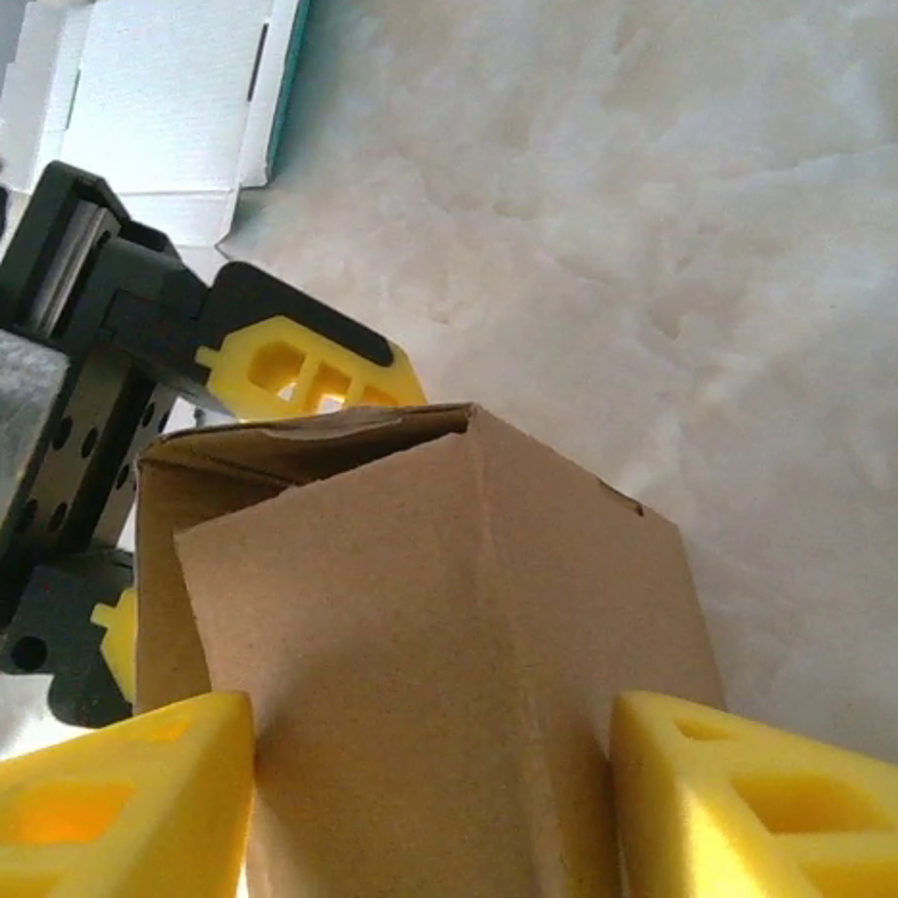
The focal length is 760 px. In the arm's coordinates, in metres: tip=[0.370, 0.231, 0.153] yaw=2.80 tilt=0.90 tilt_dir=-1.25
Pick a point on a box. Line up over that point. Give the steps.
Box: pixel (429, 593)
Where the gripper would land: (434, 730)
Gap right in the picture ≈ 0.007 m
Gap up in the picture ≈ 0.017 m
Picture right, in the arm's axes = (cos(yaw), sin(yaw)) = (cos(2.80), sin(2.80)) = (-0.942, 0.335)
Picture up, in the arm's axes = (-sin(yaw), cos(yaw)) = (-0.335, -0.942)
Move = gap right × picture right + gap up × picture up = 0.007 × (-0.942, 0.335) + 0.017 × (-0.335, -0.942) = (-0.012, -0.014) m
New position = tip + move = (0.370, 0.231) + (-0.012, -0.014) = (0.358, 0.217) m
Length of the move = √((-0.012)² + (-0.014)²) = 0.018 m
Lined up before moving (within 0.02 m)? 0.018 < 0.02, so yes
